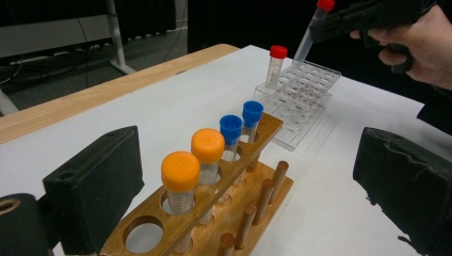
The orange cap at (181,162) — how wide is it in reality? Roughly 2.0 centimetres
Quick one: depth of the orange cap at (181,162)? Roughly 12.6 centimetres
